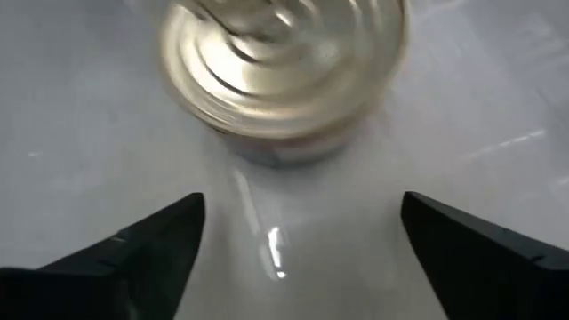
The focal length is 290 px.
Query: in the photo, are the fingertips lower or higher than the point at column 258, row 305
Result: higher
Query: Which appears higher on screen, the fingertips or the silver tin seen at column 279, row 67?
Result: the silver tin seen at column 279, row 67
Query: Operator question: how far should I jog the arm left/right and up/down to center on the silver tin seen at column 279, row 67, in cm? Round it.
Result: left 1 / up 5
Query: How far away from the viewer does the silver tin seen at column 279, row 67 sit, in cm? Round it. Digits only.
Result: 10
